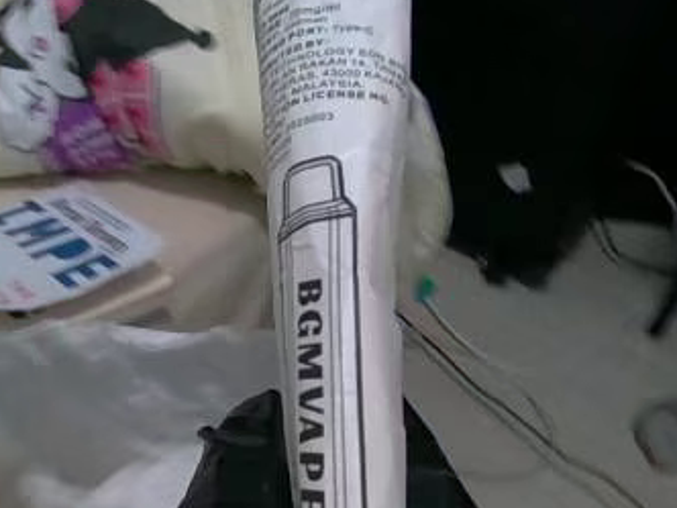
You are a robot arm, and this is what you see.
Which is closer to where the photo was taken from, the surface at (x=64, y=180) or the surface at (x=300, y=115)? Format: JSON Answer: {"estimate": "surface at (x=300, y=115)"}
Along the viewing direction, how far away is the surface at (x=196, y=137)? In meters, please. Format: JSON Answer: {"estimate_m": 0.615}
How far from the camera would you say the surface at (x=310, y=94) is? In meters, please. Format: JSON Answer: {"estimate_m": 0.087}
Camera-to-surface at (x=227, y=231) range? In meters, please. Format: JSON Answer: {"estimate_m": 0.640}
Is the surface at (x=382, y=329) nearer to the camera than the surface at (x=3, y=300), or the other way round? Format: JSON Answer: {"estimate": "surface at (x=382, y=329)"}
How far is the surface at (x=64, y=180) to the surface at (x=196, y=137)? In meters, please. Format: JSON Answer: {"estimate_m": 0.116}
